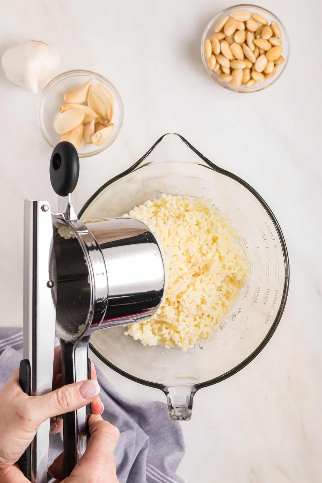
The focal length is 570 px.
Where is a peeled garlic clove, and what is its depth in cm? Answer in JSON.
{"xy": [101, 103], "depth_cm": 63.2}
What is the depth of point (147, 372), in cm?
58.2
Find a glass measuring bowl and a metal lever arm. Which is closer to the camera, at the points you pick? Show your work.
Glass measuring bowl: pixel (251, 299), depth ≈ 58.5 cm
Metal lever arm: pixel (38, 327), depth ≈ 42.7 cm
Depths: 42.7 < 58.5
Answer: metal lever arm
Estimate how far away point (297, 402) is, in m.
0.642
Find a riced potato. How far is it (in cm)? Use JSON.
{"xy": [191, 270], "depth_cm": 56.6}
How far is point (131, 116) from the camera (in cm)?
64.9
